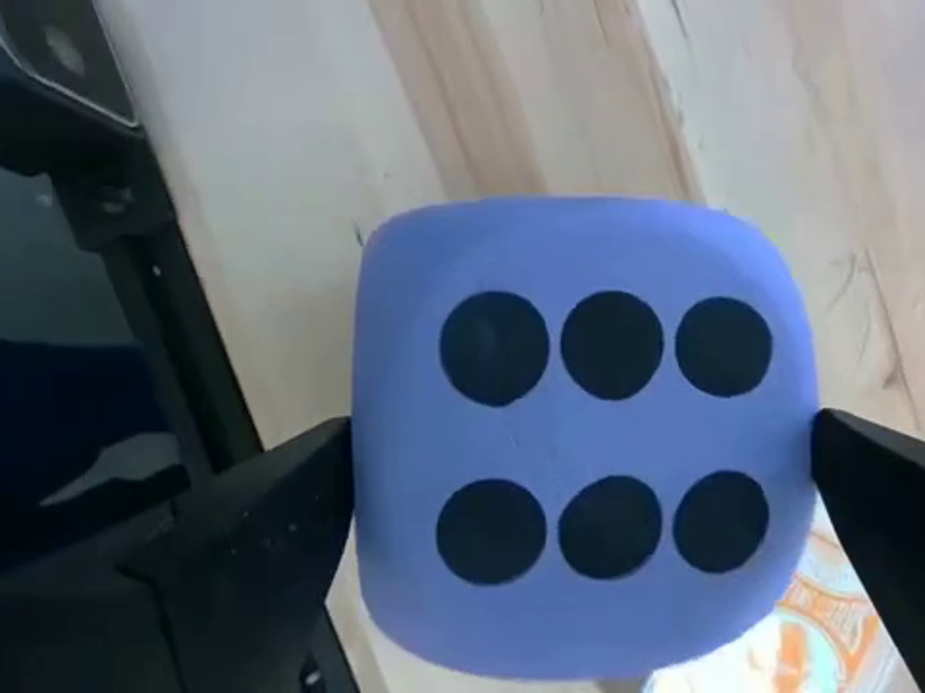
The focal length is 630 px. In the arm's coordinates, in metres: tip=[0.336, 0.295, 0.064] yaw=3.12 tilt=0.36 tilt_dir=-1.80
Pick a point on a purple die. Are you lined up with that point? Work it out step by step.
Purple die: at (584, 424)
Where the gripper would land: (602, 450)
Gap right in the image: about -0.005 m
Gap up in the image: about 0.006 m
Image right, in the arm's axes = (cos(yaw), sin(yaw)) = (cos(3.12), sin(3.12)) = (-1.000, 0.022)
Image up, in the arm's axes = (-sin(yaw), cos(yaw)) = (-0.022, -1.000)
Move = gap right * image right + gap up * image up = -0.005 * (-1.000, 0.022) + 0.006 * (-0.022, -1.000) = (0.005, -0.006) m
New position = tip + move = (0.336, 0.295) + (0.005, -0.006) = (0.341, 0.289) m
Distance to move = sqrt(0.005^2 + (-0.006)^2) = 0.008 m
Lined up (within 0.02 m)? 0.008 < 0.02, so yes
